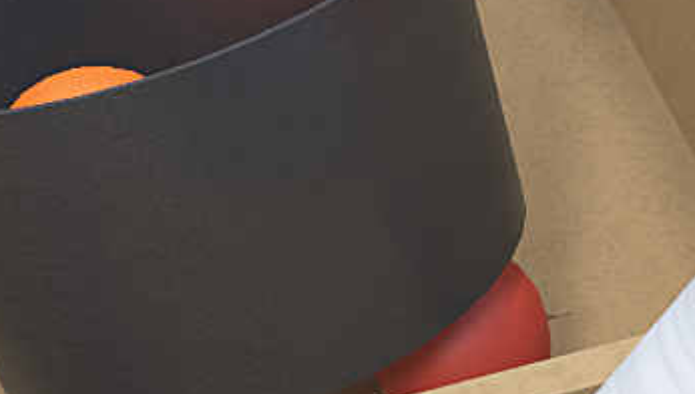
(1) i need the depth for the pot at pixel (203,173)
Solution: 49.5 centimetres
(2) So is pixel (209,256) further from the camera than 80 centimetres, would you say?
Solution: nope
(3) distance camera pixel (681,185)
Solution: 69.1 centimetres
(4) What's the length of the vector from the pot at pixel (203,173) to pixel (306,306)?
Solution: 5.4 centimetres
